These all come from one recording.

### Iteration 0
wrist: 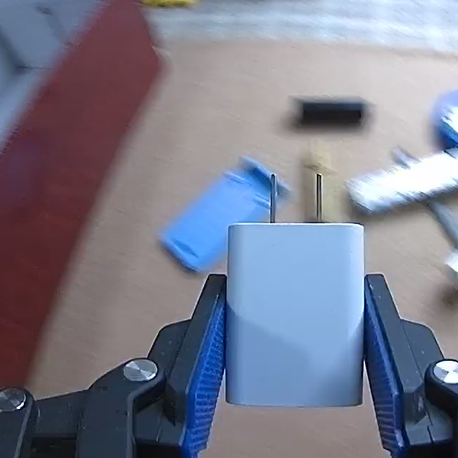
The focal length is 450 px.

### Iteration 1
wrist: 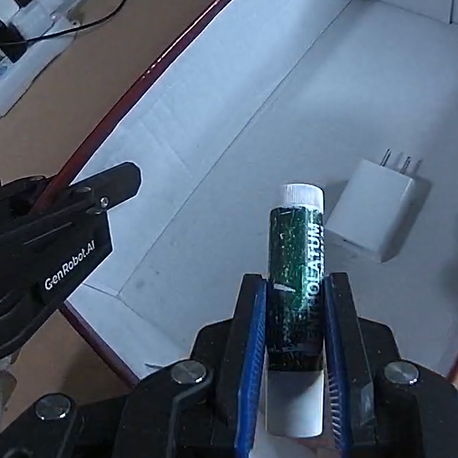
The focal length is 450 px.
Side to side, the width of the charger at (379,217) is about 3.6 cm.

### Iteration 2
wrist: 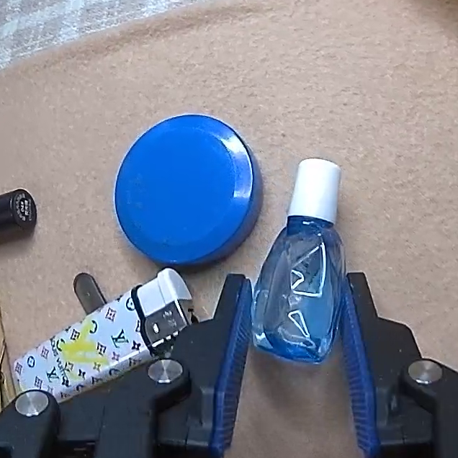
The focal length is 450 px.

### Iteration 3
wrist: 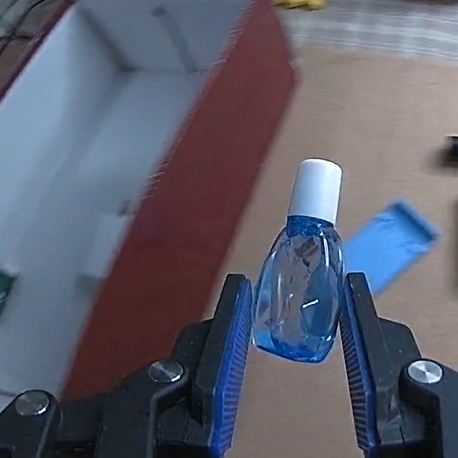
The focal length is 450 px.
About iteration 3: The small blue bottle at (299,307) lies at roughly 11.6 cm from the camera.
